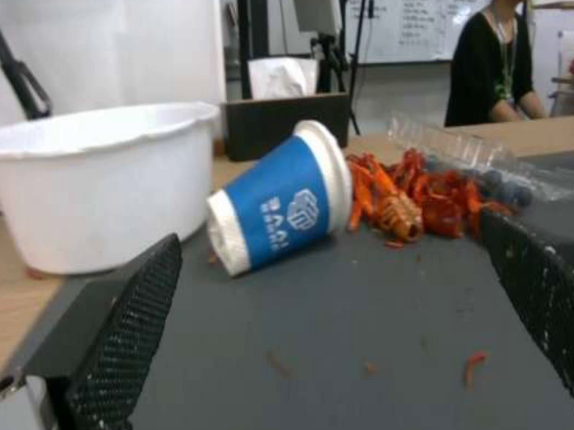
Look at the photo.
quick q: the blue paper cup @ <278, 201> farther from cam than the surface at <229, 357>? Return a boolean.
True
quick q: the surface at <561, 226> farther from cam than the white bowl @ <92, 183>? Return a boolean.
True
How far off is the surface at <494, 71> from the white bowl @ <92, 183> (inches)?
About 77.9 inches apart.
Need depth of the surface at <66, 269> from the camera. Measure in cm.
That's 33.5 centimeters.
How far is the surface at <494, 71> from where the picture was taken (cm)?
176.4 centimeters.
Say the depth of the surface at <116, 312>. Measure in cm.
Around 8.4 centimeters.
